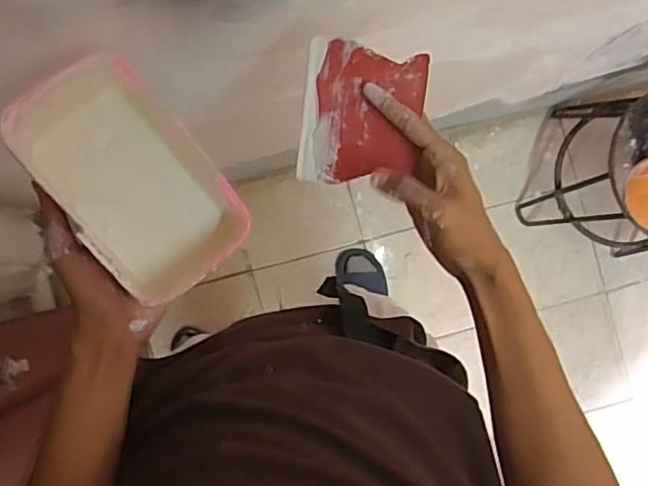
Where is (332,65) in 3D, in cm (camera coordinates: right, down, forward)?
(0.8, -15.4, 51.5)

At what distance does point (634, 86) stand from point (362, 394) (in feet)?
4.34

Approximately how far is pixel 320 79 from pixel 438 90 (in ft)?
2.56

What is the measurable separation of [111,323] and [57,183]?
12.5 cm

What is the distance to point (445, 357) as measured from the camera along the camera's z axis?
0.55m

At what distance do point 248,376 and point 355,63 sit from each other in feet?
0.90

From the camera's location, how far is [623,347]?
1.58m

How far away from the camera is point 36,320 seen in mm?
732

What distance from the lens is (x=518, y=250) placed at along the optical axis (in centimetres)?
154.6

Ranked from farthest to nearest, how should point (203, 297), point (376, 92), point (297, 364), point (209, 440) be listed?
point (203, 297), point (376, 92), point (297, 364), point (209, 440)

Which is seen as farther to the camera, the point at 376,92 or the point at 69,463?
the point at 376,92

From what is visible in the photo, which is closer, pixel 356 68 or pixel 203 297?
pixel 356 68

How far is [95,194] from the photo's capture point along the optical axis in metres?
0.50

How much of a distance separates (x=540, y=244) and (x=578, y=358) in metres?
0.31

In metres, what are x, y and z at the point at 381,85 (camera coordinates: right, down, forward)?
(0.049, -0.134, 0.503)

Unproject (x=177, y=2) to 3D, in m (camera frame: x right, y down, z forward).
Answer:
(-0.114, -0.188, 0.463)

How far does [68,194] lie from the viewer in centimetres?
49.0

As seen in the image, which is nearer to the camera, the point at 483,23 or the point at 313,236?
the point at 483,23

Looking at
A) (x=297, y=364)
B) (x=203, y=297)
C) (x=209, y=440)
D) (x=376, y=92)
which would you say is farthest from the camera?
(x=203, y=297)

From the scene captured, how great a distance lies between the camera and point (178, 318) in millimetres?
1419

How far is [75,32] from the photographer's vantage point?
1.546 ft

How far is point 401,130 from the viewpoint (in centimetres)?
47.9

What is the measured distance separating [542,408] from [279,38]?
417mm
